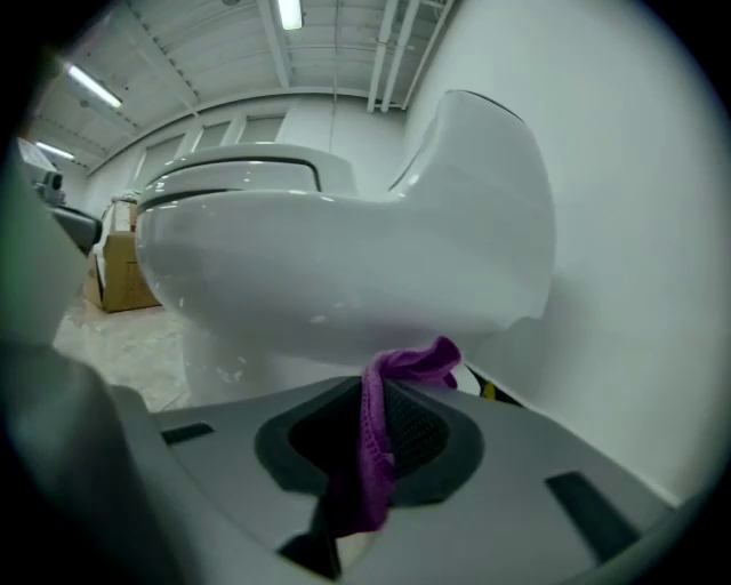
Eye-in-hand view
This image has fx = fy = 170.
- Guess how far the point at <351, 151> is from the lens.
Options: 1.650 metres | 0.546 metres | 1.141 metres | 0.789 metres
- 1.650 metres
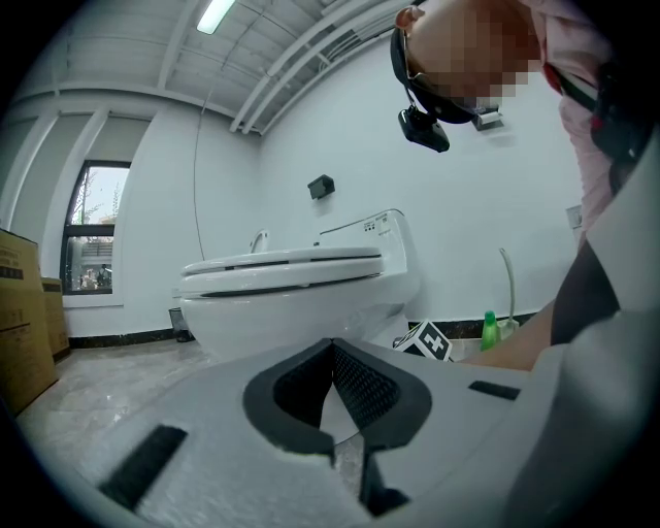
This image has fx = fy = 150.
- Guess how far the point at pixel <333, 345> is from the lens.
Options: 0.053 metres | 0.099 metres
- 0.099 metres
